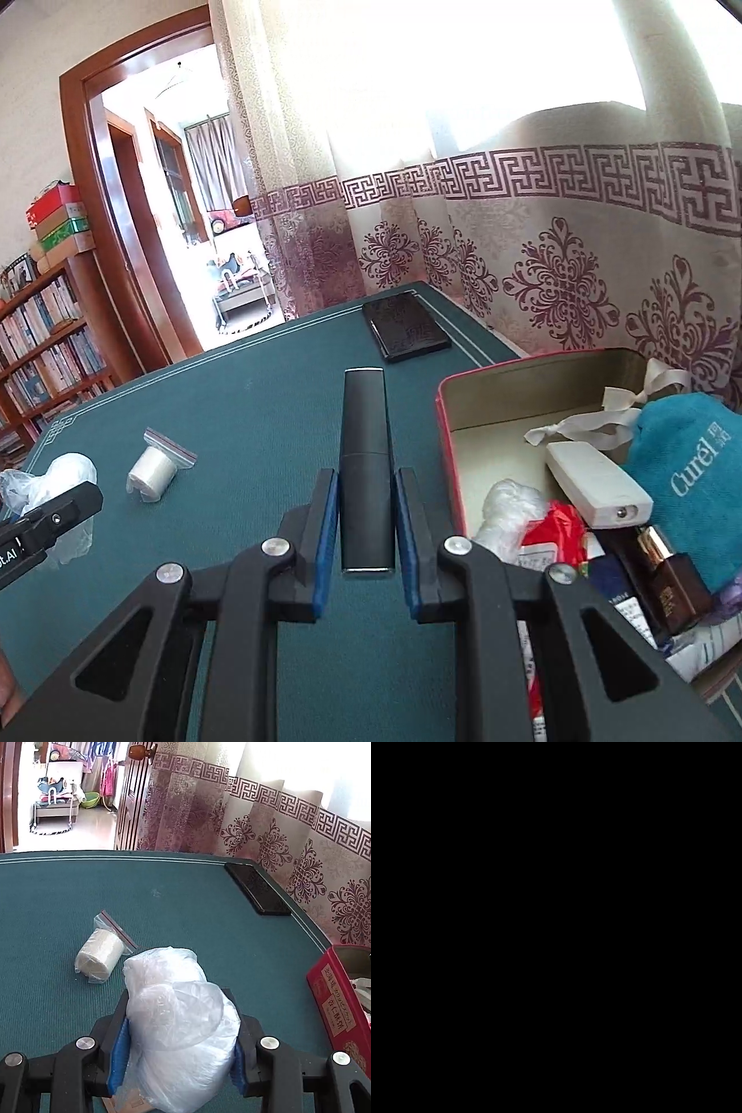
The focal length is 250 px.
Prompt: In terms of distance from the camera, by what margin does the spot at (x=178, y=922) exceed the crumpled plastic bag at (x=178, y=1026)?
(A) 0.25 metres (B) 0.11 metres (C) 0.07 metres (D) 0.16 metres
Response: A

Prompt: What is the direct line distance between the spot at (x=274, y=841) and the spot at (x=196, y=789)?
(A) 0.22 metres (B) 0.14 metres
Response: A

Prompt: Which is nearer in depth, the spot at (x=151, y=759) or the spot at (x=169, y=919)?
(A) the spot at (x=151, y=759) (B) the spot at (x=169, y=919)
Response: B

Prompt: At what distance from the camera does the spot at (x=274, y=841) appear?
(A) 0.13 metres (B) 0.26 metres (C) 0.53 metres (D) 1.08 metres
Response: C

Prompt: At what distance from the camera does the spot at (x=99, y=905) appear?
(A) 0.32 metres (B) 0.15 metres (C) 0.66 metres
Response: A

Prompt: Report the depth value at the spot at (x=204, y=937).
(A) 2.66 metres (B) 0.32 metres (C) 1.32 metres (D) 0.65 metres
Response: B

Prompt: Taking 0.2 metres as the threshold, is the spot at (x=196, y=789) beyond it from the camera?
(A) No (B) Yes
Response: B

